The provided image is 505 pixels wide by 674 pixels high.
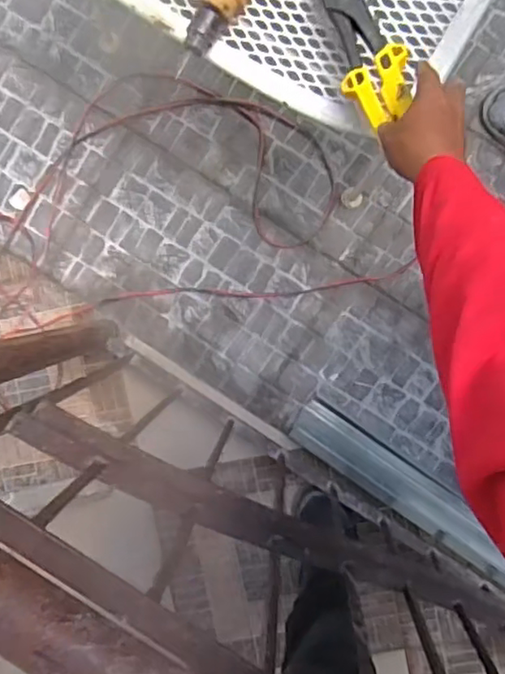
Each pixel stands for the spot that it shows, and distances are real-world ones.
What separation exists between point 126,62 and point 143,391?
572 millimetres

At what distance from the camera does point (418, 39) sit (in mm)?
704

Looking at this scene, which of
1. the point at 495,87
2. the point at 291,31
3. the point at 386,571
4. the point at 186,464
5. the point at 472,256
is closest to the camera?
the point at 472,256

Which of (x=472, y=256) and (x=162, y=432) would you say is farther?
(x=162, y=432)

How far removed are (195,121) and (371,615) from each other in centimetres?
95.8

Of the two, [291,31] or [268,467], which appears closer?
[291,31]

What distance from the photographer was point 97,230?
1093mm

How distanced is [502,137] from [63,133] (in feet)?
2.464

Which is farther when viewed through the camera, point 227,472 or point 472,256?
point 227,472

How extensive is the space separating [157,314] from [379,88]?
0.605 meters

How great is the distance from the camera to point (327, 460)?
1092 mm

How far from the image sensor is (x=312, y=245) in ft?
3.571

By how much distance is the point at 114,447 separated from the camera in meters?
0.650

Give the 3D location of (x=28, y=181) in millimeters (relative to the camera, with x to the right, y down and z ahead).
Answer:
(-407, -281, 1093)

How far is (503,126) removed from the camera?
39.13 inches

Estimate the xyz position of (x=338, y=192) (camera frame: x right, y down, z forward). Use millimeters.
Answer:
(151, -254, 1070)

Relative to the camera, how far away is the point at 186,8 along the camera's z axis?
704 millimetres

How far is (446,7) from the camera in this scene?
70.4 cm

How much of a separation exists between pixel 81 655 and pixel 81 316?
81.9cm

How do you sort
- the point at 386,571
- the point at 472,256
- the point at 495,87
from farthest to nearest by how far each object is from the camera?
the point at 495,87 → the point at 386,571 → the point at 472,256

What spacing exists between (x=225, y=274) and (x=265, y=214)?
0.128 metres

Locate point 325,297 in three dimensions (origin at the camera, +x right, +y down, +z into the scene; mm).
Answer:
(130, -71, 1093)

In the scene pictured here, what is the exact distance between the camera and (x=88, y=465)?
22.92 inches
